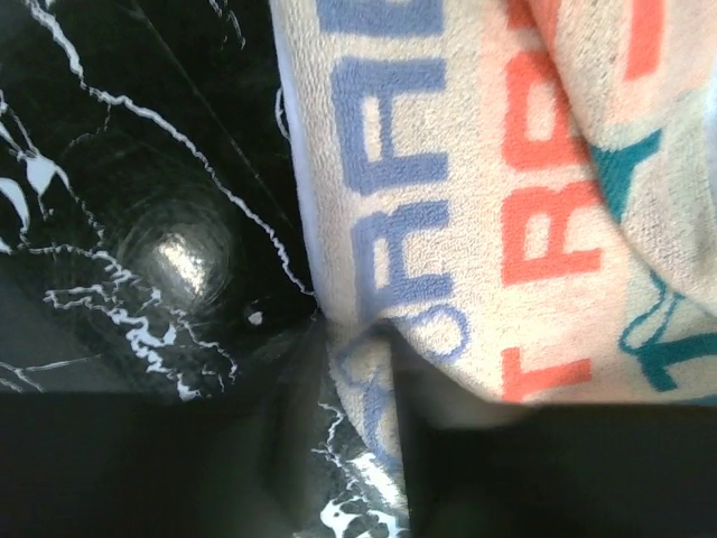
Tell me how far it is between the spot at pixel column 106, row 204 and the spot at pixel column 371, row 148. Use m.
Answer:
Straight line: 0.079m.
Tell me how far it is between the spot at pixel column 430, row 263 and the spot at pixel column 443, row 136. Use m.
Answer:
Straight line: 0.040m.
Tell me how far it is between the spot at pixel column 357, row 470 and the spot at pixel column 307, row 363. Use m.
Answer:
Straight line: 0.099m.
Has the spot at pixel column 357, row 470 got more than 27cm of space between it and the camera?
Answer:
no
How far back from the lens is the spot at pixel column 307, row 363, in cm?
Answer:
10.0cm, roughly.
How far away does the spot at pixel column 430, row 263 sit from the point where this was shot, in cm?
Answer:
Roughly 14.4cm from the viewpoint.
